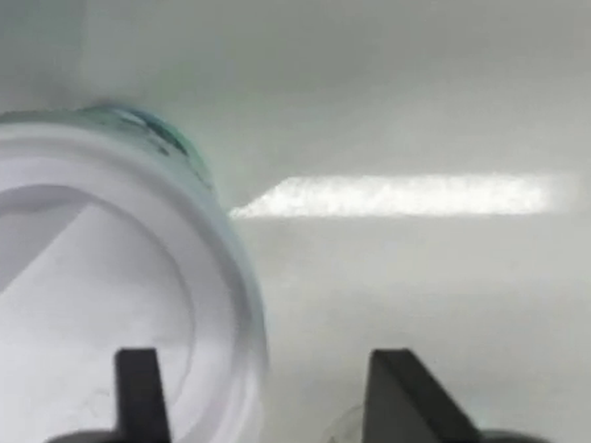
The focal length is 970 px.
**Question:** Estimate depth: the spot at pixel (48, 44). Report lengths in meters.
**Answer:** 0.289m

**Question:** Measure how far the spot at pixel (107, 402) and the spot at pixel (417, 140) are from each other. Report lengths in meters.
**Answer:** 0.138m

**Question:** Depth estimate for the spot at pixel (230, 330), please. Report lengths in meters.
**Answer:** 0.196m

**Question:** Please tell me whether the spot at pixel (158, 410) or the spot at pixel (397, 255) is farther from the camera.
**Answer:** the spot at pixel (397, 255)

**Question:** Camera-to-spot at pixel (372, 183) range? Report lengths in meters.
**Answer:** 0.304m

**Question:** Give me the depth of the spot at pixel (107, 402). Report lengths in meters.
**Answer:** 0.203m

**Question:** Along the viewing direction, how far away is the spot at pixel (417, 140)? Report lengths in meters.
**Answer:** 0.301m

